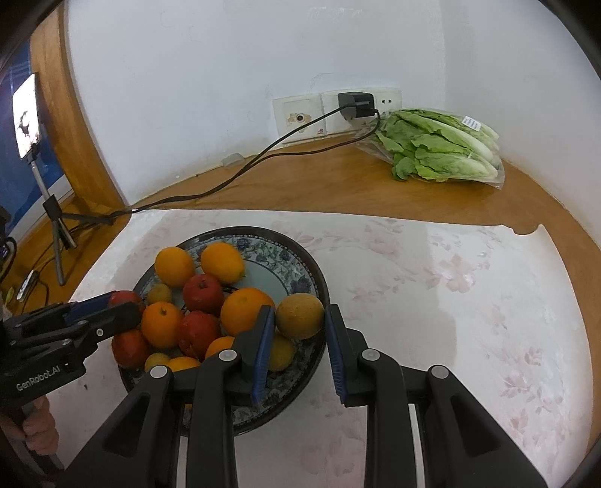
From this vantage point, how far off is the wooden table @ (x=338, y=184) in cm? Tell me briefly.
Maybe 28.0 cm.
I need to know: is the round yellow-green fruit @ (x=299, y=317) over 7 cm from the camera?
Yes.
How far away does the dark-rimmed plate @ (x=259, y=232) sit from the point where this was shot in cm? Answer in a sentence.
It's roughly 20.0 cm from the lens.
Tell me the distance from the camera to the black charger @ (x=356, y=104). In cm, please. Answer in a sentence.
The camera is 30.1 cm from the black charger @ (x=356, y=104).
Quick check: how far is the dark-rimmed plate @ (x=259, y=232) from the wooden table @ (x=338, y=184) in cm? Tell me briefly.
Around 13.2 cm.
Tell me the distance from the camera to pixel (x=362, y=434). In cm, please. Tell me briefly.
9.7 cm, roughly.
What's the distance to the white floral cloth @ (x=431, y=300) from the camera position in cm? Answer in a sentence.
It's 14.8 cm away.
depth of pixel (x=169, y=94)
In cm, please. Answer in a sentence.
The camera is 26.4 cm from pixel (x=169, y=94).
